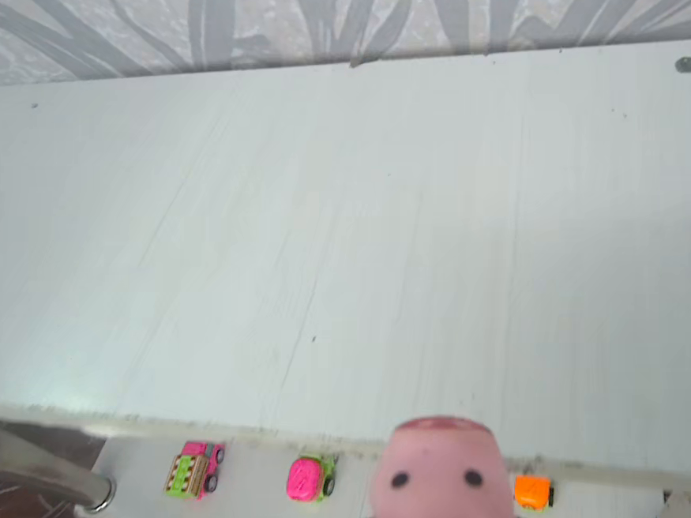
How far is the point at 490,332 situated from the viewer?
18.6 cm

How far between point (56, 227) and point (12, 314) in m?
0.048

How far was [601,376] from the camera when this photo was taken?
0.538ft

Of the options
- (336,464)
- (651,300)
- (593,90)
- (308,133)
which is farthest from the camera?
(336,464)

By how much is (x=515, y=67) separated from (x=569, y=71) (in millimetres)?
28

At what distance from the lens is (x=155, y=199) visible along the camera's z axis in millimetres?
287

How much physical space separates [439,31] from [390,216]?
0.278 meters

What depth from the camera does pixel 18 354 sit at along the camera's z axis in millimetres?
252

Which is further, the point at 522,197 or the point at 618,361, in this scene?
the point at 522,197

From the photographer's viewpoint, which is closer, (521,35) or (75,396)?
(75,396)

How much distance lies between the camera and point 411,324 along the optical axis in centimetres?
19.8

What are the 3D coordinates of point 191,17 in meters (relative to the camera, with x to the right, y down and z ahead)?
(-0.135, -0.206, 0.511)

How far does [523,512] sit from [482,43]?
14.20 inches

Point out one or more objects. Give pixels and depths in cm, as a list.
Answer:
- pale-pink held pig (443, 501): 8.1 cm

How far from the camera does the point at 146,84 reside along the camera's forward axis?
356mm

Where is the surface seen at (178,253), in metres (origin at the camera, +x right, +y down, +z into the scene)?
(-0.072, -0.003, 0.258)

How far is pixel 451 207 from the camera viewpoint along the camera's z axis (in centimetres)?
22.3

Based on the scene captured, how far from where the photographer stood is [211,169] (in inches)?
11.33
